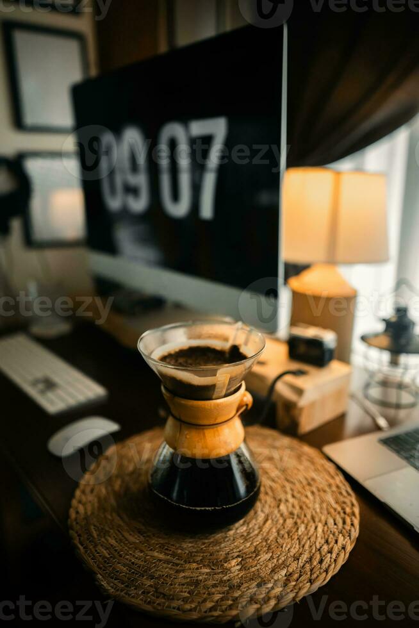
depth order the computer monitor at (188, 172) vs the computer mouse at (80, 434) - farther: the computer monitor
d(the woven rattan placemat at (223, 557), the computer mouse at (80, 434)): 30 cm
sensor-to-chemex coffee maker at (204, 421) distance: 63 cm
